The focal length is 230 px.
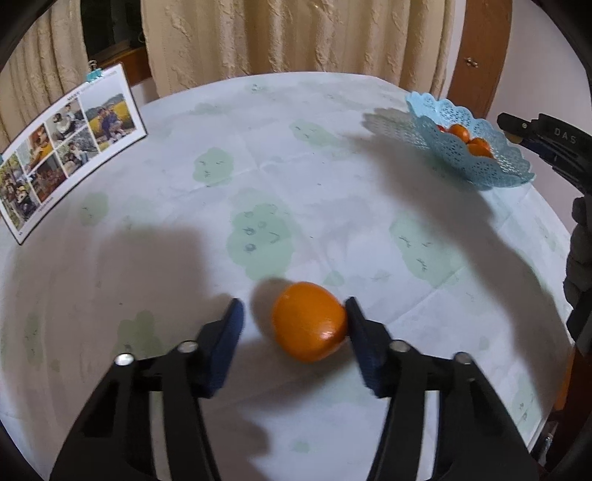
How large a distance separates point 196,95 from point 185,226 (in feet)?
1.057

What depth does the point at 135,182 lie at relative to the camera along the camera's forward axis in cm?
20.5

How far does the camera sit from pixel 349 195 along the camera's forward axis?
188 millimetres

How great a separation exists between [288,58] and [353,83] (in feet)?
1.044

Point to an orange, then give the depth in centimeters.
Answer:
[309, 321], 9.8 centimeters

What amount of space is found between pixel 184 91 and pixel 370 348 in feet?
1.545

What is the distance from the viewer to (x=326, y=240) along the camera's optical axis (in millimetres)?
161

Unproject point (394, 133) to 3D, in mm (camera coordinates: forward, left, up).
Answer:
(270, -141, 155)

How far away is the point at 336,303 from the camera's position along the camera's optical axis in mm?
109

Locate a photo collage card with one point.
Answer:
[63, 144]

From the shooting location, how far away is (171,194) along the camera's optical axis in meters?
0.190

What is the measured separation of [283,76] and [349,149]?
0.301 meters

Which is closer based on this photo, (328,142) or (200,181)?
(200,181)

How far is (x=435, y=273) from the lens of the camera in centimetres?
14.5

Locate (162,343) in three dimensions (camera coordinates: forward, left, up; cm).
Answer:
(11.4, 8.0, -6.1)

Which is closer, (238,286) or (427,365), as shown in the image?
(427,365)

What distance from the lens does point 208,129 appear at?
0.869 ft

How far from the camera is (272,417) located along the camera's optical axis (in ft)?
0.311

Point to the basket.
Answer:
(477, 155)

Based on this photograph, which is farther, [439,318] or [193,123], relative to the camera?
[193,123]
